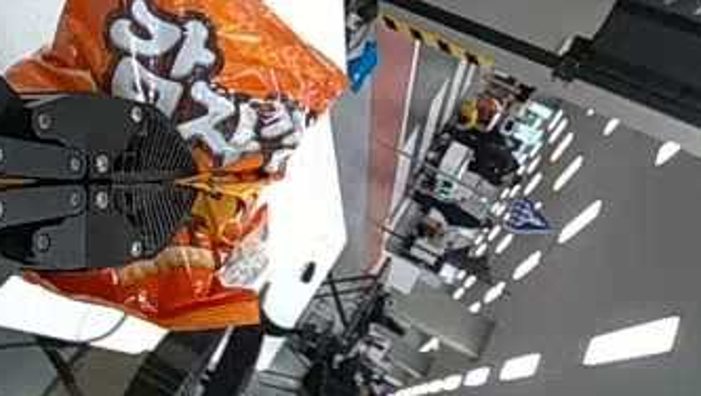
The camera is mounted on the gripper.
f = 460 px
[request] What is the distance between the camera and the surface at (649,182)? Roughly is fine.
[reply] Approx. 530 centimetres
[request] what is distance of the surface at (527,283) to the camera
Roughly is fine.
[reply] Approx. 741 centimetres
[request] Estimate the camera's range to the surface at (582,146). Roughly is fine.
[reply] Approx. 855 centimetres
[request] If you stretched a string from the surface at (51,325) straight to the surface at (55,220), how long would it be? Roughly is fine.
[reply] Approx. 46 centimetres
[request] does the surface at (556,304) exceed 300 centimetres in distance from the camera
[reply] Yes
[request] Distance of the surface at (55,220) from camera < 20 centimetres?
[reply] Yes
